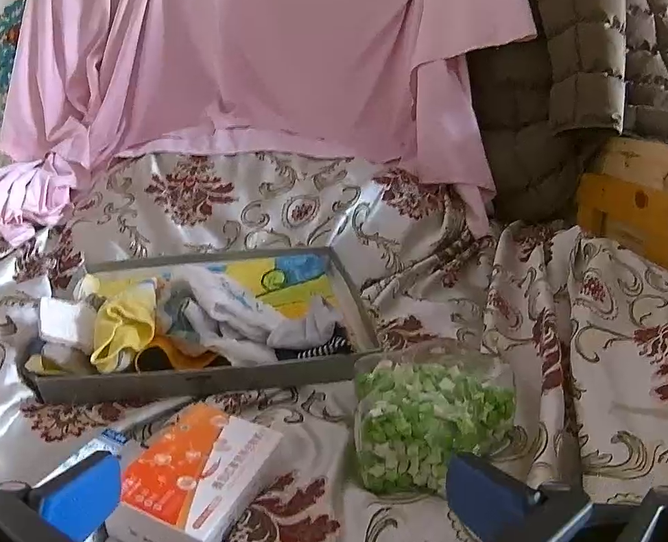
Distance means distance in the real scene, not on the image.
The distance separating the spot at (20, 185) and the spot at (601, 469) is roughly 99.5 cm.
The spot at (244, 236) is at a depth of 74.9 cm.
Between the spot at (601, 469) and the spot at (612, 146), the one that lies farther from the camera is the spot at (612, 146).
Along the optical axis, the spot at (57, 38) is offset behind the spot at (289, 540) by 75.9 cm.
